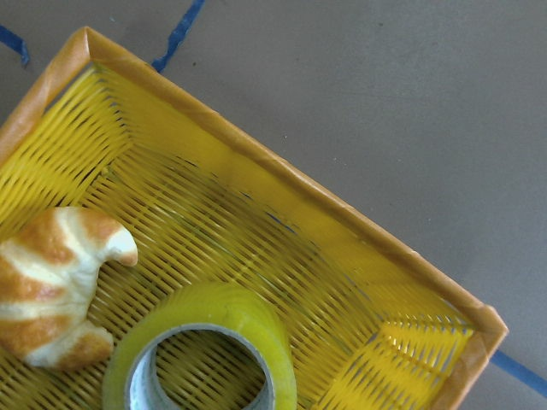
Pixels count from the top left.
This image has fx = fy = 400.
Prompt: How far does the camera sit from the spot at (x=366, y=52) (cm)?
Response: 28.3 centimeters

Prompt: What's the camera's distance to the spot at (x=15, y=190) (cm)?
Response: 22.3 centimeters

Prompt: If I'm looking through this camera, how far away is the spot at (x=100, y=351) (cm)?
Response: 24.9 centimeters

Prompt: How far are the spot at (x=15, y=190) and the spot at (x=366, y=52) from each other (cm)?
Response: 24.2 centimeters

